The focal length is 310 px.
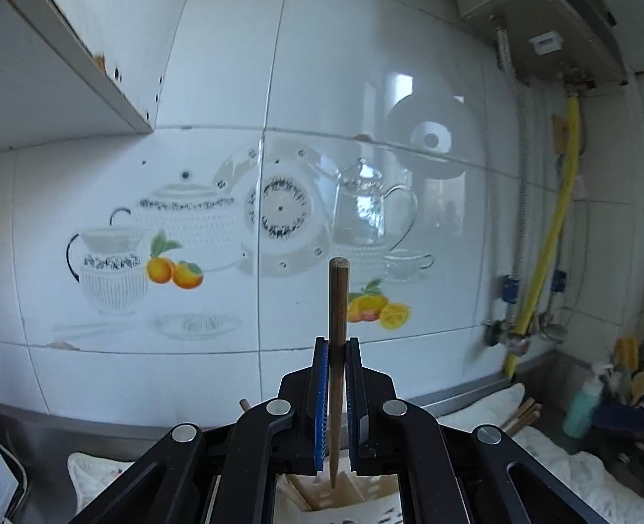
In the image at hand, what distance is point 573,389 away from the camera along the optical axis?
468 mm

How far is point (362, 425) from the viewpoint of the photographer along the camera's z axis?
72mm

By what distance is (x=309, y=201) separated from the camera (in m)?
0.337

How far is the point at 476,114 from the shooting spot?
0.389 metres

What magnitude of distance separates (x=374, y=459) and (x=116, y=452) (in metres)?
0.413

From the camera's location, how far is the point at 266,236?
0.328 m

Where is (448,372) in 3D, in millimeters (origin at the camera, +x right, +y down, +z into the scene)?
(204, 180, 445)

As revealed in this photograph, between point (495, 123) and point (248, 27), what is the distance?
0.393 metres

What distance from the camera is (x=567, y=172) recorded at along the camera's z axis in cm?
36.1

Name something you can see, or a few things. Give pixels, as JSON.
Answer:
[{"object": "brown chopstick", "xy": [338, 291]}, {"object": "cabinet", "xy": [62, 37]}]

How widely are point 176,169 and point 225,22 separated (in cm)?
19.2

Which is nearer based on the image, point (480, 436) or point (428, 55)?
point (480, 436)

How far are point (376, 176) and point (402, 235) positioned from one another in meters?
0.080

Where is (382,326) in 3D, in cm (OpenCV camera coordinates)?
(7.9, 8.4, 39.0)

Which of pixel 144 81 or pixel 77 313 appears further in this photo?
pixel 77 313

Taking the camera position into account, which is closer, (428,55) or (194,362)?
(194,362)

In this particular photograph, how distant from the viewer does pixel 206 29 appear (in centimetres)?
26.4

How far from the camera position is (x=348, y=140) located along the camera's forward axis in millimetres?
339
